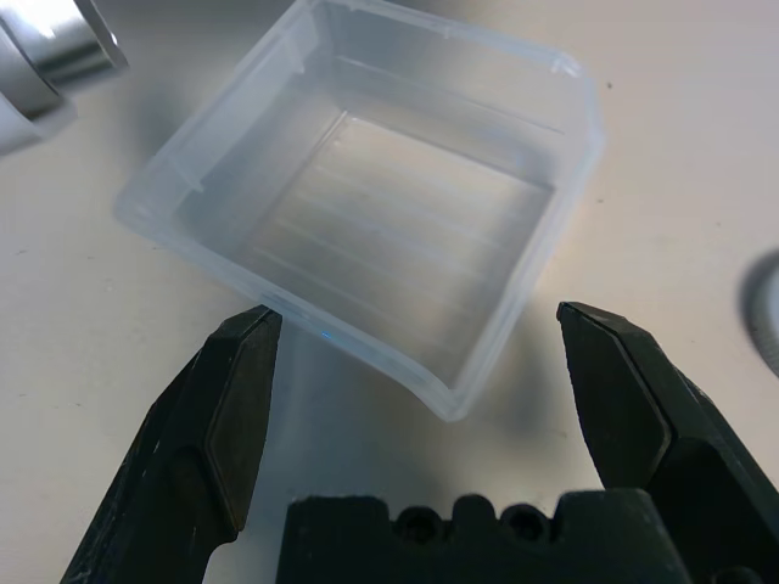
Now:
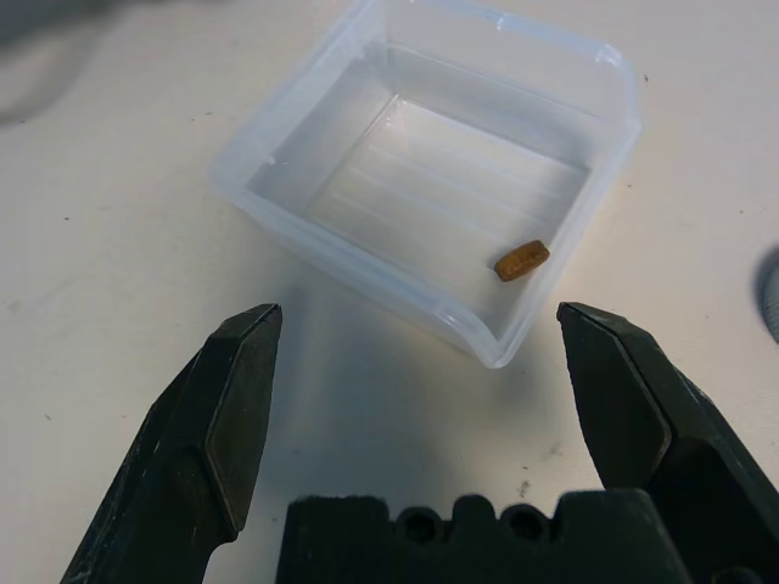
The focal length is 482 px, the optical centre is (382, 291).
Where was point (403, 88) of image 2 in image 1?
[351, 103]
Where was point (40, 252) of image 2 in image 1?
out of view
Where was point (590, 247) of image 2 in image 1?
[558, 273]
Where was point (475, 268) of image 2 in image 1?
[435, 301]
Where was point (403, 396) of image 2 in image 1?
[359, 450]
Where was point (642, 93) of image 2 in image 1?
[604, 104]
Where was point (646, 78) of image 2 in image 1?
[608, 88]
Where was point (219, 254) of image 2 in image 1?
[152, 294]
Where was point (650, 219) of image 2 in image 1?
[619, 240]
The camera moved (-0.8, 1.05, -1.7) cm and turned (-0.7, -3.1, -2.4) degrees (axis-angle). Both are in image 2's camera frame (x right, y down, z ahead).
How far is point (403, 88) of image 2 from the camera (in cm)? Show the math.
In image 1: (351, 103)
Lens distortion: small
Without the rotation = (351, 103) rotated by (0.7, 3.1, 2.4) degrees = (385, 96)
Disparity in x = 385 - 403 = -18 px
Pixels from centre = 385 - 382 = 3 px
Depth = (focal length * move right - pixels from centre * move ahead) / disparity = (482 * (-0.8) - 3 * (-1.7)) / (-18) = (-385.6 - (-5.1)) / (-18) = -380.5 / (-18) = 21.1 cm
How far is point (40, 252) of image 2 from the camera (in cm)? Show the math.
In image 1: out of view, so can't triangulate
Depth ≈ 21.2 cm
